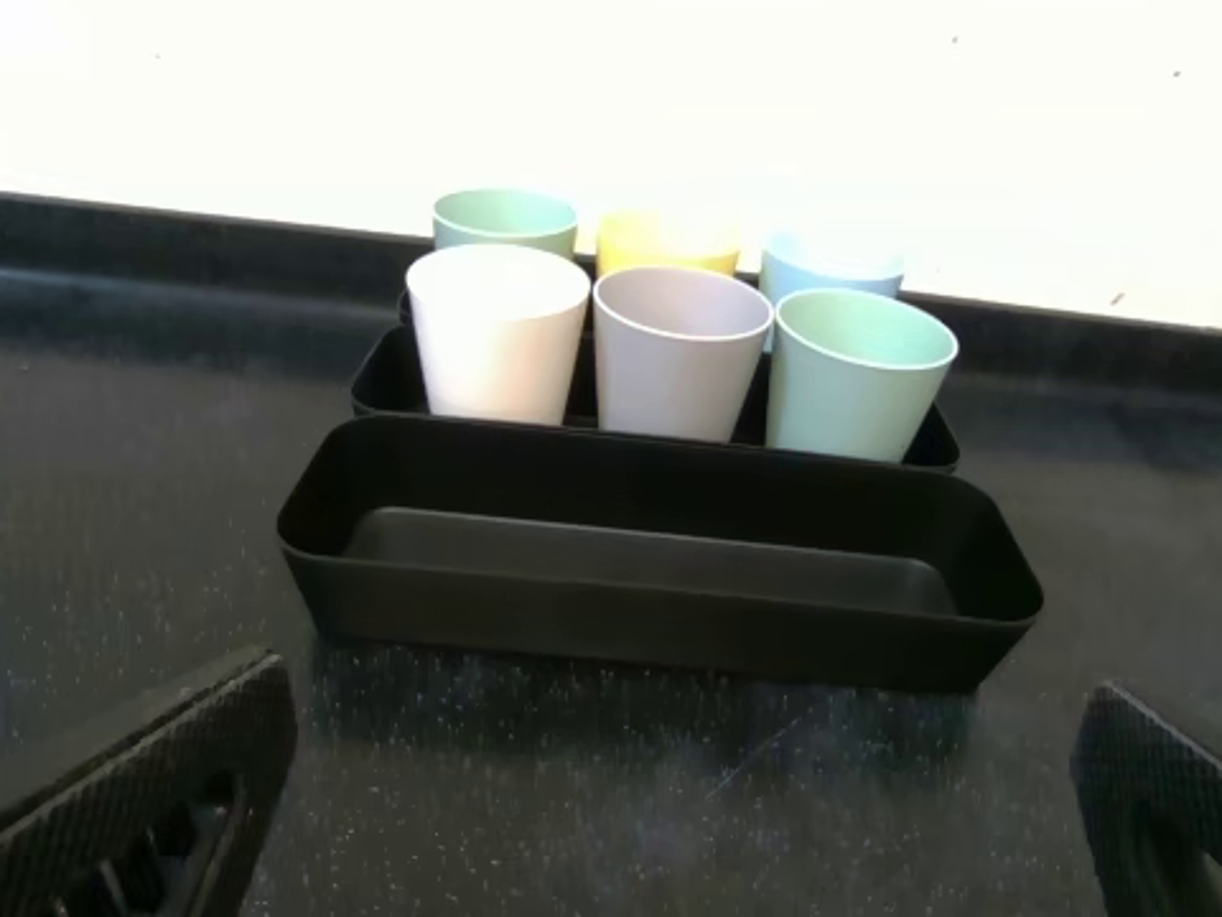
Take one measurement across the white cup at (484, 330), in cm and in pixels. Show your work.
True size ~ 6.5 cm
Edges: (416, 325), (576, 338)
Apparent size = sqrt((576 - 416)**2 + (338 - 325)**2) = 161 px
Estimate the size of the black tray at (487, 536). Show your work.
True size ~ 26.0 cm
Edges: (281, 516), (1039, 588)
Apparent size = sqrt((1039 - 281)**2 + (588 - 516)**2) = 761 px
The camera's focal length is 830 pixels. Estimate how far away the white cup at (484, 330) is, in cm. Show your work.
Depth = focal length * true size / apparent size = 830 * 6.5 / 161 = 33.5 cm
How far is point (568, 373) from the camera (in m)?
0.353
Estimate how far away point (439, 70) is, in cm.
44.0
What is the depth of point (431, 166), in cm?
46.9
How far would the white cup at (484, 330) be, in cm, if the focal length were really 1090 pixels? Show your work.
Depth = focal length * true size / apparent size = 1090 * 6.5 / 161 = 44.0 cm
